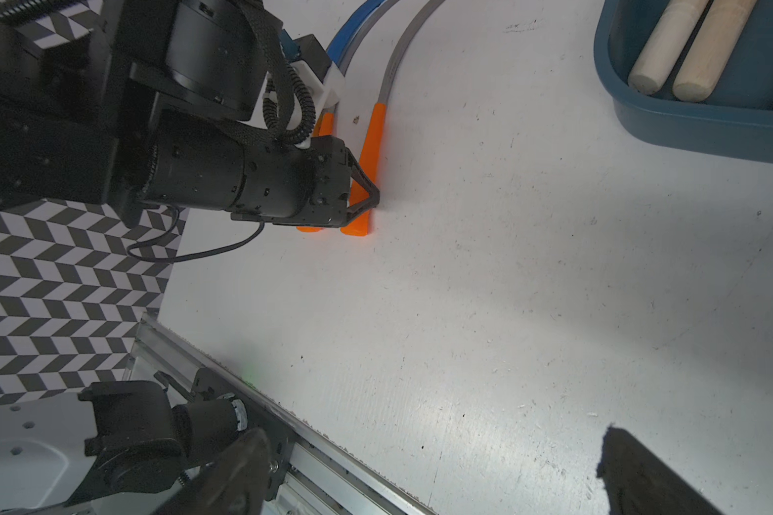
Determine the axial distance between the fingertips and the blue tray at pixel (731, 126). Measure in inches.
Looks like 4.6 in.
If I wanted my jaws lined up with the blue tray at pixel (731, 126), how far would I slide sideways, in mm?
From here, 159 mm right.
